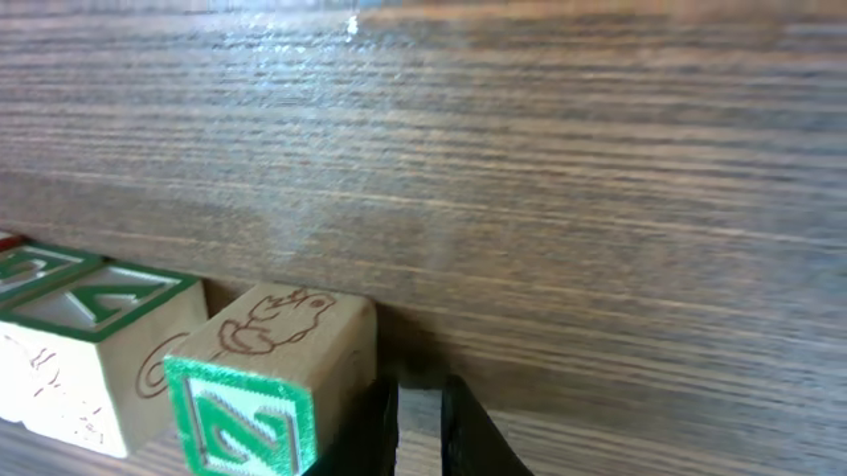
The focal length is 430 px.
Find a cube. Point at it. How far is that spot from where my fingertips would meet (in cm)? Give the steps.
Where the fingertips would meet: pixel (418, 394), depth ~ 9.5 cm
Cube: pixel (95, 328), depth ~ 8.5 cm
Forward = object depth - fingertip depth = 8.5 - 9.5 = -1.0 cm
Right of the fingertips ~ -6.4 cm
Down from the fingertips ~ -1.7 cm
Distance = sqrt(forward**2 + right**2 + down**2) = sqrt((-1.0)**2 + (-6.4)**2 + (-1.7)**2) = 6.7 cm
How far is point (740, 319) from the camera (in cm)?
7.6
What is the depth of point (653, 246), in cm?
7.5
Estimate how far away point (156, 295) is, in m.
0.097
